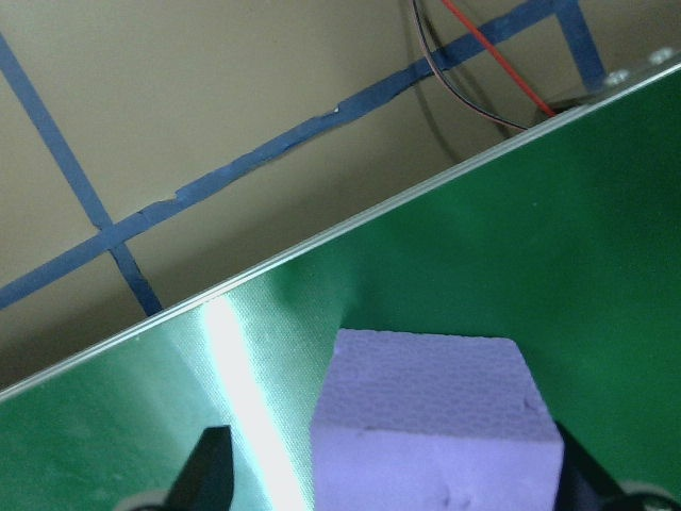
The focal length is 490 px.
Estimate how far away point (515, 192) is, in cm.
16.0
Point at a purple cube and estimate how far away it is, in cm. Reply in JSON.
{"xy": [429, 421], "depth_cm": 12.8}
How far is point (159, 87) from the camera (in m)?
0.231
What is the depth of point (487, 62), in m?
0.218
